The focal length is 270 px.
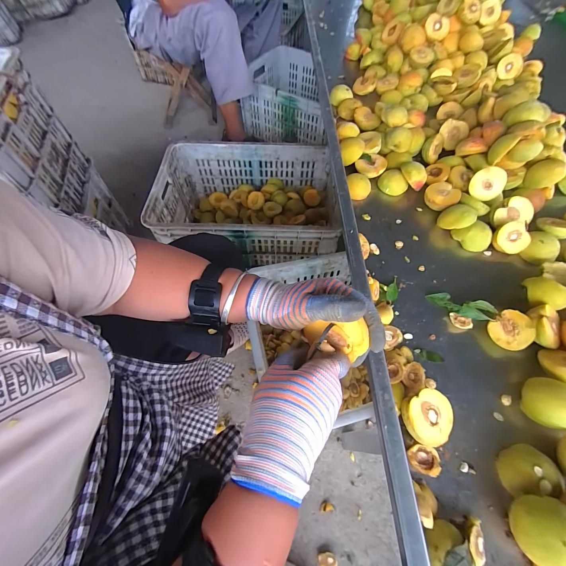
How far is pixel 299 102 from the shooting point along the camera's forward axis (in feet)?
3.512

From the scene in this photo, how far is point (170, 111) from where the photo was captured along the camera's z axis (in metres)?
1.421

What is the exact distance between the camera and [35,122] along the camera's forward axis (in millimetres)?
612

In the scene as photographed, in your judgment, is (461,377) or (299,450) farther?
(461,377)

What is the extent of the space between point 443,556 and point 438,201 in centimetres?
52.8

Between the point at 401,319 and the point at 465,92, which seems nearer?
the point at 401,319

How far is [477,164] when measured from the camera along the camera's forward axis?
0.573 meters

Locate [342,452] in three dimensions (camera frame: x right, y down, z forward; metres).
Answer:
(0.152, 0.434, 0.693)

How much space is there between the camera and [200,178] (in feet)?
3.279

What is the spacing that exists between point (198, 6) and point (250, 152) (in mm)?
462

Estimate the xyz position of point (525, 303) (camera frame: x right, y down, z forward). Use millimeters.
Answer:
(382, 33, 427)

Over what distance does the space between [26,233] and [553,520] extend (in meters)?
0.545

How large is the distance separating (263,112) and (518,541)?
1.431 metres

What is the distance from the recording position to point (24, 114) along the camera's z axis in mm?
579

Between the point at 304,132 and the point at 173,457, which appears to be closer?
the point at 173,457

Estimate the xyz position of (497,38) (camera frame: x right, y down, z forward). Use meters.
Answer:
(0.617, -0.703, 0.779)

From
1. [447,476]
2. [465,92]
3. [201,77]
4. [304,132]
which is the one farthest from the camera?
[201,77]

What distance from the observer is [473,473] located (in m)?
0.329

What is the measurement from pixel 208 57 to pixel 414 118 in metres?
0.764

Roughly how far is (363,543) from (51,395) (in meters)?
0.738

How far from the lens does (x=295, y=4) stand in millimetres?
1581

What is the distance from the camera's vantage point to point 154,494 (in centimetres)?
34.2

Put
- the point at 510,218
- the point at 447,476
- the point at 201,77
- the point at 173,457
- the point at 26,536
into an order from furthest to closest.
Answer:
the point at 201,77 > the point at 510,218 > the point at 173,457 > the point at 447,476 > the point at 26,536
